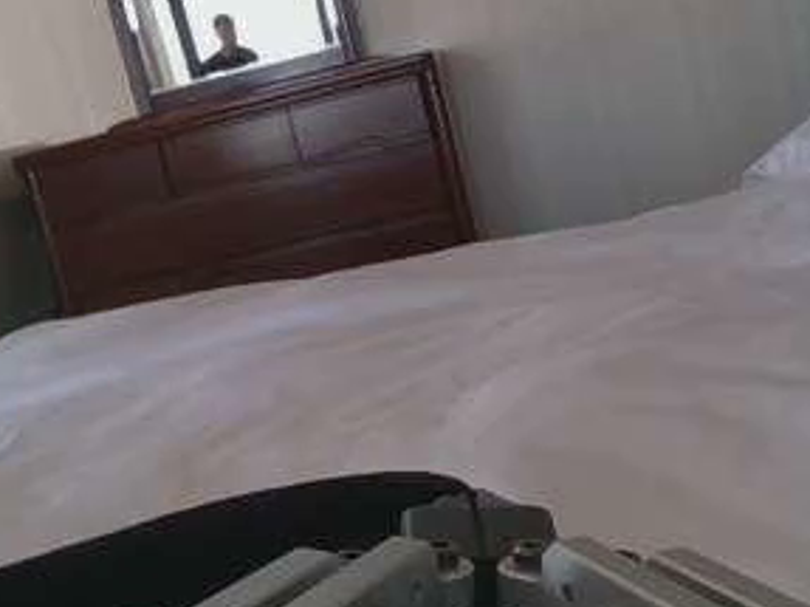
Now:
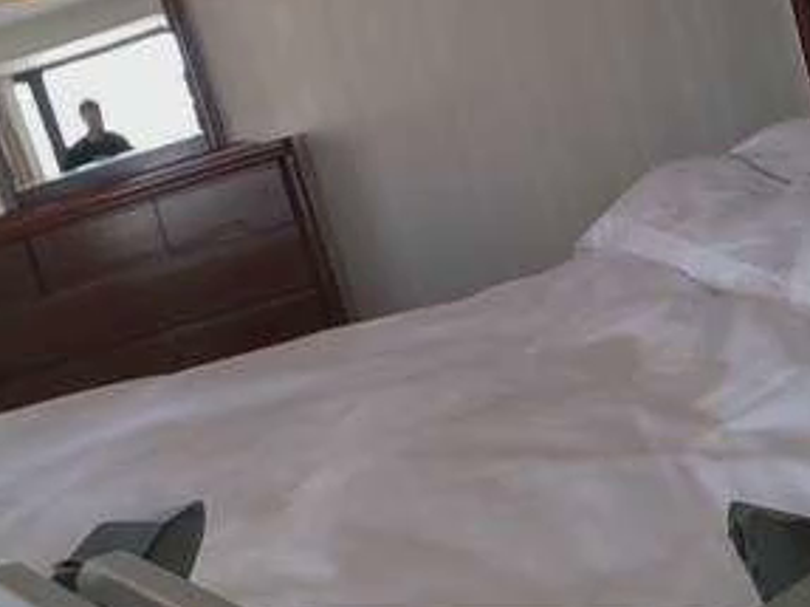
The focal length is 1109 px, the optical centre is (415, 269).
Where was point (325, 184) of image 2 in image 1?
[464, 102]
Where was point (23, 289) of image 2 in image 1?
[153, 192]
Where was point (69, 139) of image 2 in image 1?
[203, 53]
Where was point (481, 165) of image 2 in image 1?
[627, 94]
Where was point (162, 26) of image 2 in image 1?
out of view
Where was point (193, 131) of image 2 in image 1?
[329, 44]
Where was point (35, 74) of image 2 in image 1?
out of view
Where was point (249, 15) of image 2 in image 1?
out of view
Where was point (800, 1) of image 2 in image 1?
out of view
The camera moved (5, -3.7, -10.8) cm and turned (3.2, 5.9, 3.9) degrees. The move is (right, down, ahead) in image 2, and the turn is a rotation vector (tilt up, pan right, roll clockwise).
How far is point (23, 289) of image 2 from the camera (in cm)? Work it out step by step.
Match in image 1: (153, 192)
Lens distortion: small
With the camera's turn undone = (153, 192) rotated by (-3.2, -5.9, -3.9) degrees = (27, 275)
Parallax in y = 275 − 289 = -14 px
Pixels from centre = 275 − 269 = 6 px
Depth = (focal length × move down − pixels from centre × move ahead) / parallax = (1109 × (-3.7) − 6 × (-10.8)) / (-14) = (-4103.3 − (-64.8)) / (-14) = -4038.5 / (-14) = 288.5 cm
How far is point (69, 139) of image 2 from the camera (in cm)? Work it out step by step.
Match in image 1: (203, 53)
Lens distortion: small
With the camera's turn undone = (203, 53) rotated by (-3.2, -5.9, -3.9) degrees = (72, 131)
Parallax in y = 131 − 139 = -8 px, too small to triangulate
Depth ≈ 332.1 cm
